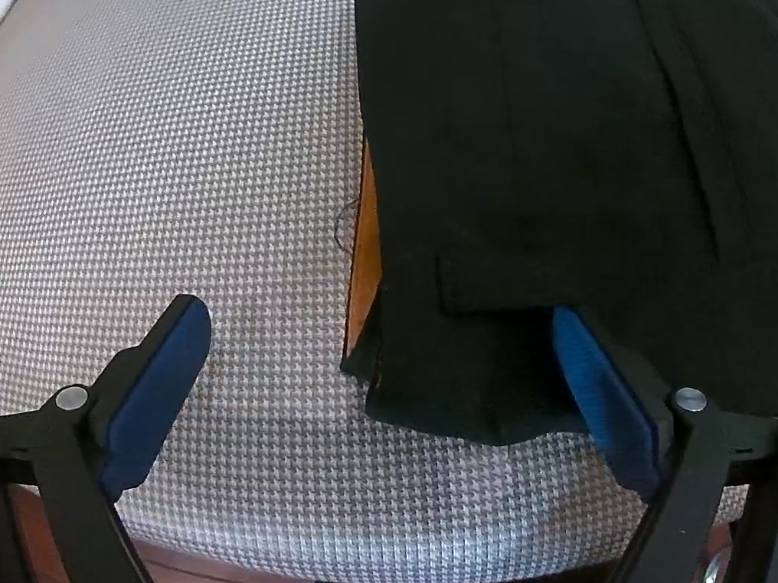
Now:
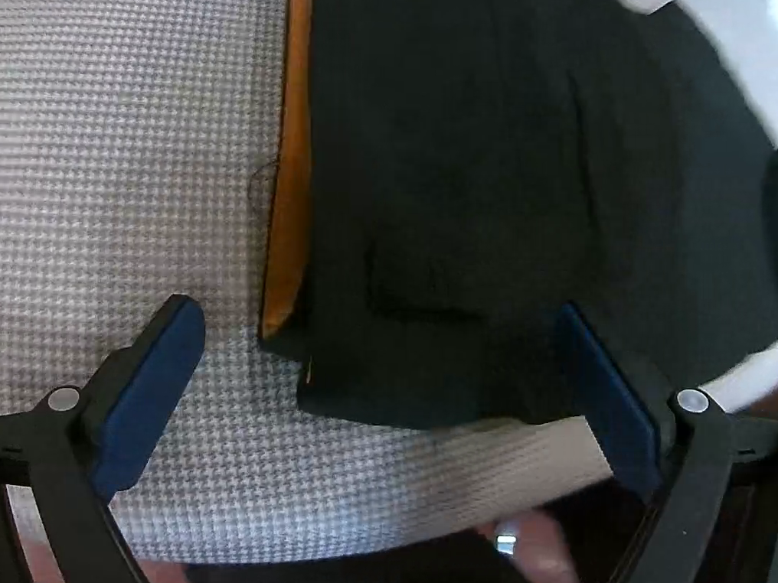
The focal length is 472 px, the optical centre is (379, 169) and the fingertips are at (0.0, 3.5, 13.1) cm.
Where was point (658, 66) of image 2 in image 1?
[768, 24]
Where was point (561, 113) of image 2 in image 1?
[651, 95]
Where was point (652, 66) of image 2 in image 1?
[761, 25]
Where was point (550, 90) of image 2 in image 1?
[636, 74]
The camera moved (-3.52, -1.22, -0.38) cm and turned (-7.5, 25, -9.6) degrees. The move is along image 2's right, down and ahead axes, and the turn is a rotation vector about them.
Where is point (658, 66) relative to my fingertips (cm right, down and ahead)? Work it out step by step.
In image 1: (768, 24)
Lens distortion: too large to triangulate
Depth ≈ 21.8 cm
Right of the camera ≈ 15.0 cm
Down from the camera ≈ -5.6 cm
From the fingertips = (right, down, depth) − fingertips = (15.0, -5.6, 21.8) − (0.0, 3.5, 13.1) = (15.0, -9.1, 8.7) cm
Is that point where the fingertips would close? no
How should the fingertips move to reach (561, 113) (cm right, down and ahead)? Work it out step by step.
In image 1: (651, 95)
Lens distortion: too large to triangulate
Depth ≈ 16.9 cm
Right of the camera ≈ 6.9 cm
Down from the camera ≈ -2.1 cm
From the fingertips = (right, down, depth) − fingertips = (6.9, -2.1, 16.9) − (0.0, 3.5, 13.1) = (6.9, -5.6, 3.8) cm
Is that point where the fingertips would close? no
